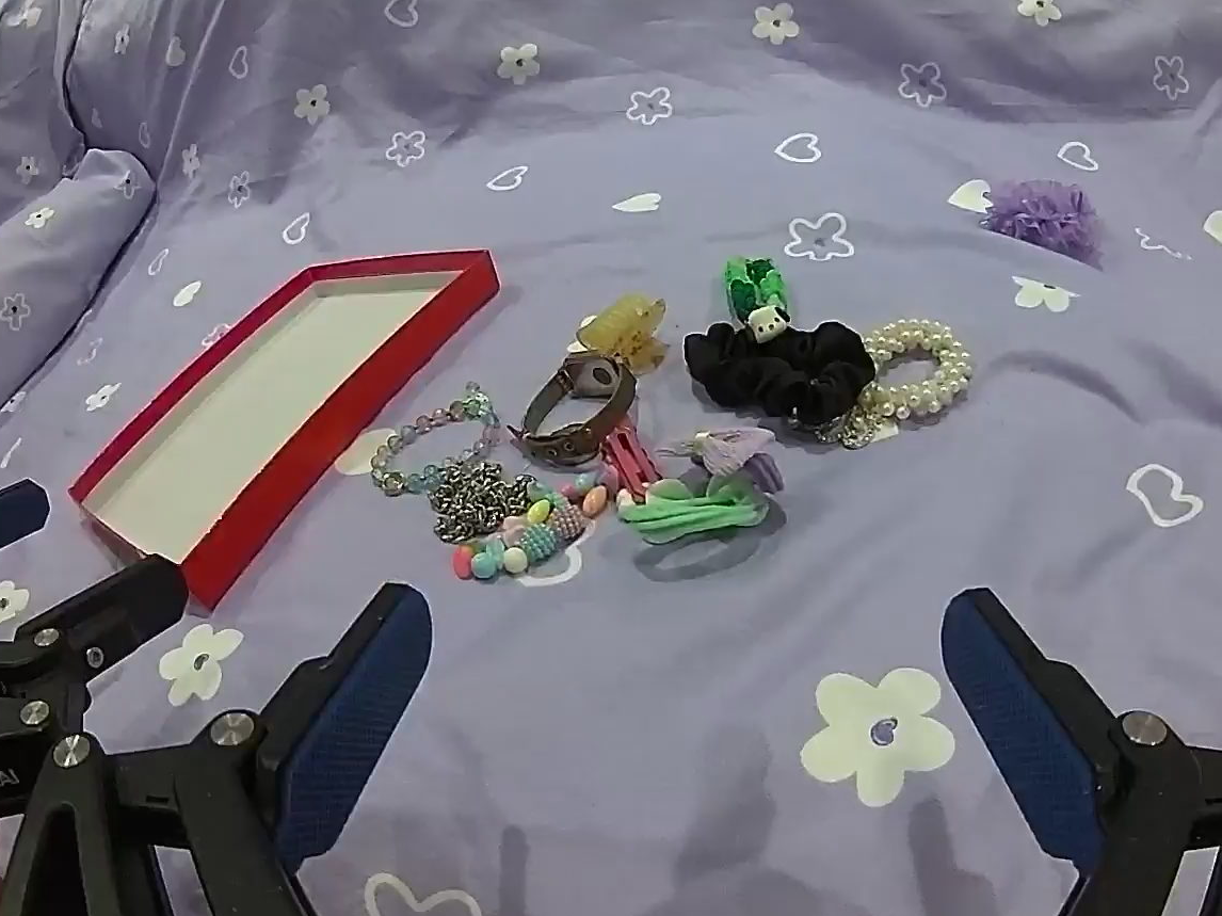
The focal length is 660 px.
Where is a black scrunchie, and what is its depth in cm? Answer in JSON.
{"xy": [780, 363], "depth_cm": 28.1}
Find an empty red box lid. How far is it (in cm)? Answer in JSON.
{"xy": [465, 300], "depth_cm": 39.9}
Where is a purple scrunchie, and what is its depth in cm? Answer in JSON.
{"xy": [1040, 213], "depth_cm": 34.6}
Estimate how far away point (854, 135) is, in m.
0.491
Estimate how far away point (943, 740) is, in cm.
15.3
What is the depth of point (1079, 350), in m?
0.272
